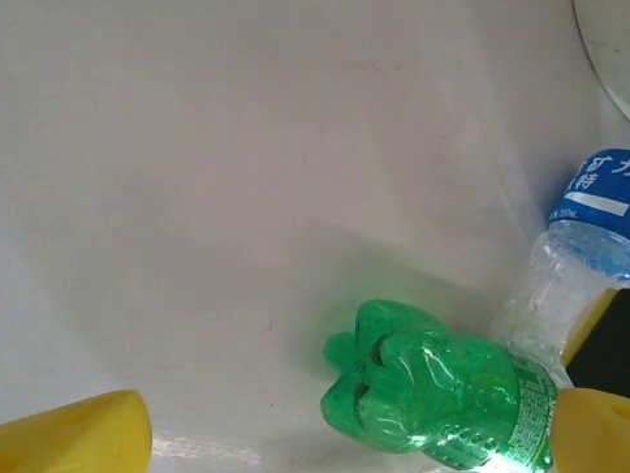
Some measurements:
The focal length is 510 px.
**Question:** Would turning the camera left swing it toward or away from the green bottle near x=464, y=401?
**Answer:** away from

**Question:** Pushing the green bottle near x=464, y=401 from its left side in the image, would it travel toward the middle or the edge of the photo?
**Answer:** the edge

